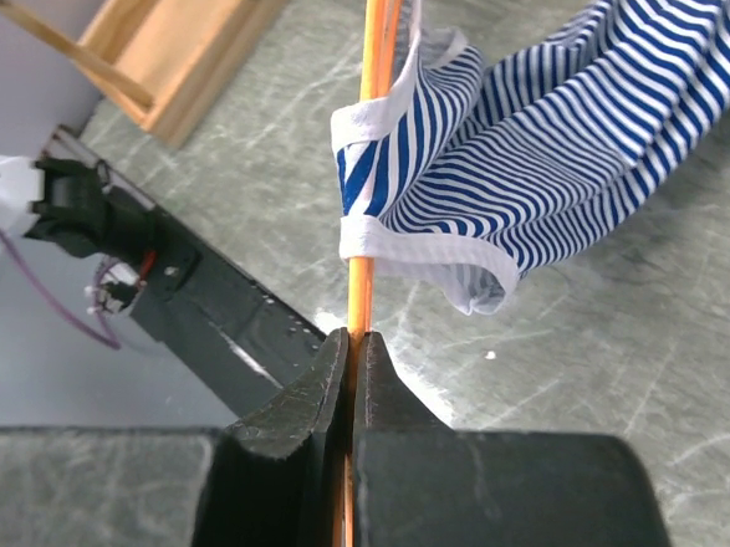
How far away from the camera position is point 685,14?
0.343 m

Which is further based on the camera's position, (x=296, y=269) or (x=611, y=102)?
(x=296, y=269)

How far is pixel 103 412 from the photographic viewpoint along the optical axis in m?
0.584

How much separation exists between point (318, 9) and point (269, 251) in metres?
0.302

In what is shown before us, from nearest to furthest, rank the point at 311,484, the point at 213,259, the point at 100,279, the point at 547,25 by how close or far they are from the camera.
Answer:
the point at 311,484 < the point at 547,25 < the point at 213,259 < the point at 100,279

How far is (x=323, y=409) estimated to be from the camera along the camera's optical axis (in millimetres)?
86

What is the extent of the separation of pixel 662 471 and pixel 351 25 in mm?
533

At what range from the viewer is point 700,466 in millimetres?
335

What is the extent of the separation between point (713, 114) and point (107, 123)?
73.5cm

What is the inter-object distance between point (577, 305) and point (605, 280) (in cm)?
2.9

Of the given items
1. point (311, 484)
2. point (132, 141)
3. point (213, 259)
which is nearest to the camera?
point (311, 484)

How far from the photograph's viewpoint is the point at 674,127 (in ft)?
1.138

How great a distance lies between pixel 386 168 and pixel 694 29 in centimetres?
32.1

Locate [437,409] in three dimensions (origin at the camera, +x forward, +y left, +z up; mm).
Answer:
(422, -63, -119)

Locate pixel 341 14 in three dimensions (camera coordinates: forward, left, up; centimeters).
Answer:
(57.2, 2.7, 30.3)

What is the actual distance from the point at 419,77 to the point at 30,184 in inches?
17.75

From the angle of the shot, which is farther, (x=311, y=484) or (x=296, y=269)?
(x=296, y=269)

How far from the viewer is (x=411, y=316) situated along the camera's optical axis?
452 millimetres

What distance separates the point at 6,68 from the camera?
67.9cm

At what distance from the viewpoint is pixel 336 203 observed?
20.27 inches

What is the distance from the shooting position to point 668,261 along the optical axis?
37.3 centimetres

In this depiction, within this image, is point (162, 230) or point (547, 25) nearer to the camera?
point (547, 25)

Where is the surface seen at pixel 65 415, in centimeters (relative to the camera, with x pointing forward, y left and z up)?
(61.1, 37.6, -17.9)
